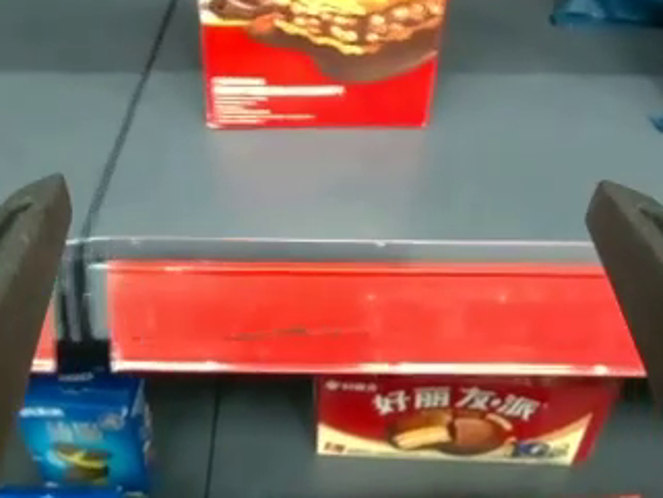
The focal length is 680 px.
What distance separates the spot at 114,327 from the spot at 168,56? (Unit: inches) Just the number. 7.0
Can you see whether the spot at 362,465 or the spot at 98,325 is farther from the camera? spot at 362,465
closer to camera: the spot at 544,432 or the spot at 149,277? spot at 149,277
What is the distance between the spot at 158,354 and the spot at 362,465, measured point to point? (Unit: inches) Just the number. 17.3
What is the distance between the camera and the spot at 158,354? (Unit: inches) Just the number. 9.7
What's the z-distance of the spot at 114,327 from the camera? (Unit: inches) Just the number. 9.6
